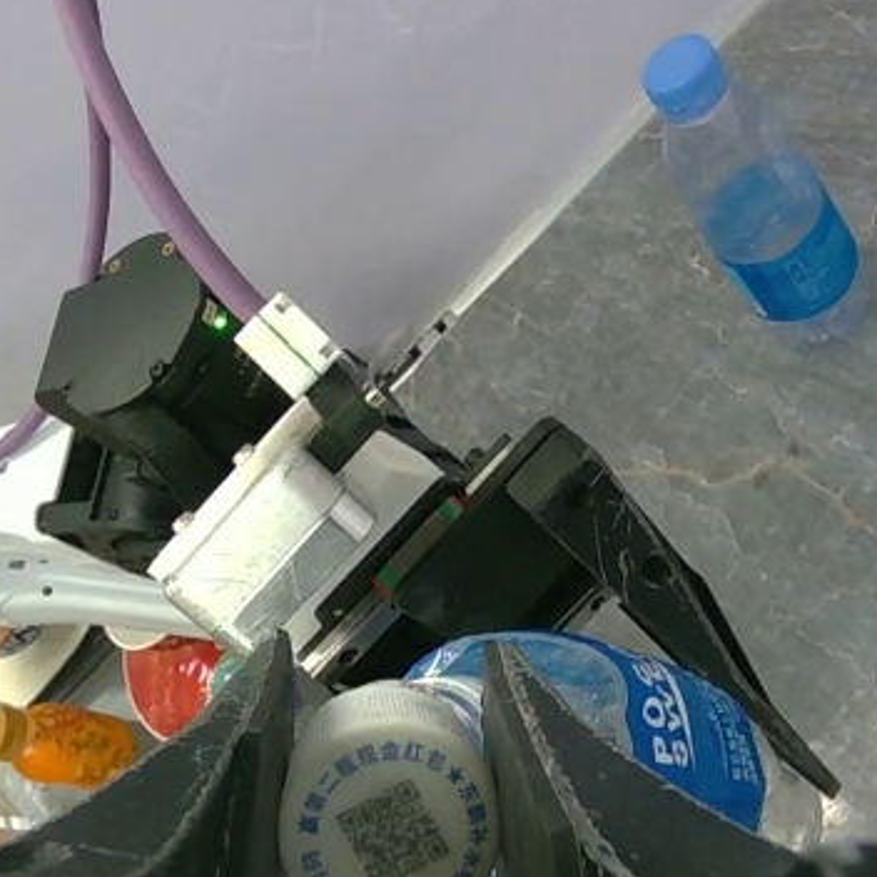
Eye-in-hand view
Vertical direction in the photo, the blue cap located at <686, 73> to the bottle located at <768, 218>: down.
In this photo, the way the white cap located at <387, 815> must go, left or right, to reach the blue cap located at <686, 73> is right.
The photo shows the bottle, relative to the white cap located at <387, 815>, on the right.
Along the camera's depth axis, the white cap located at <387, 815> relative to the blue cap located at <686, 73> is closer.
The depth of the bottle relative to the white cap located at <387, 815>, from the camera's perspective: farther.
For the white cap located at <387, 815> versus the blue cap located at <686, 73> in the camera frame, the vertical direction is down.
